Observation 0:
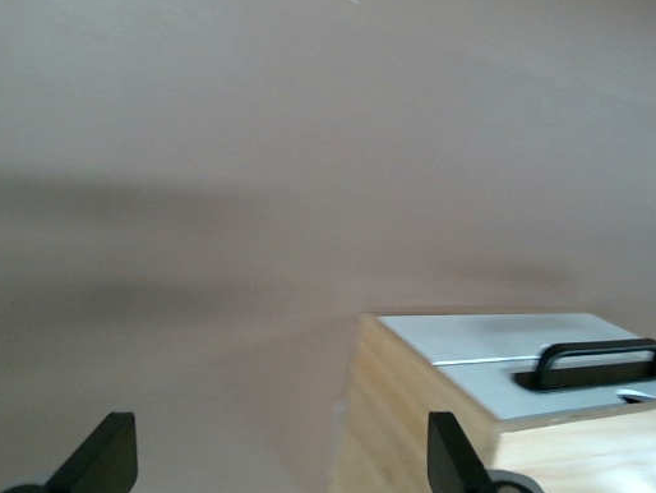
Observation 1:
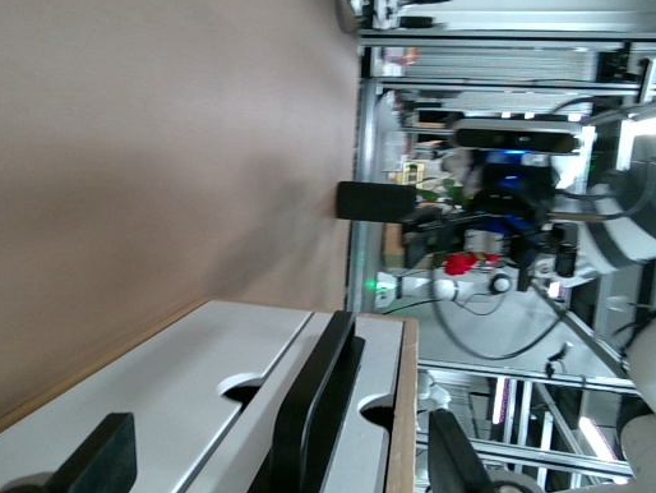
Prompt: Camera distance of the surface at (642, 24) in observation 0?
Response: As far as I can tell, the surface at (642, 24) in observation 0 is 0.561 meters from the camera.

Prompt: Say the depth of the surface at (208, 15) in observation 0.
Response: As far as I can tell, the surface at (208, 15) in observation 0 is 0.369 meters from the camera.

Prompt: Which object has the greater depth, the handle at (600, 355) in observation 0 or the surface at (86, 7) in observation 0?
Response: Comparing how far the handle at (600, 355) in observation 0 and the surface at (86, 7) in observation 0 are from the camera, the farther is the handle at (600, 355) in observation 0.

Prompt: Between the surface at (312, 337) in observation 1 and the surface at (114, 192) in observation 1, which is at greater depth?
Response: Of the pair the surface at (312, 337) in observation 1 and the surface at (114, 192) in observation 1, the one farther out is the surface at (312, 337) in observation 1.

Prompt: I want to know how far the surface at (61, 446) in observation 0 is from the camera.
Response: Measured from the camera, the surface at (61, 446) in observation 0 is 0.422 meters away.

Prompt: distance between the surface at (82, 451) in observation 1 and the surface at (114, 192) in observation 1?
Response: The surface at (82, 451) in observation 1 and the surface at (114, 192) in observation 1 are 0.236 meters apart.

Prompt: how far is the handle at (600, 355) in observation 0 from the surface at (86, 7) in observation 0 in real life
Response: Straight-line distance, the surface at (86, 7) in observation 0 to the handle at (600, 355) in observation 0: 0.493 meters.

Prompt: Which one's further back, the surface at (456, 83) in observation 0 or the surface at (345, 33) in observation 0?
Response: Given the surface at (456, 83) in observation 0 and the surface at (345, 33) in observation 0, the farther one from the lens is the surface at (456, 83) in observation 0.

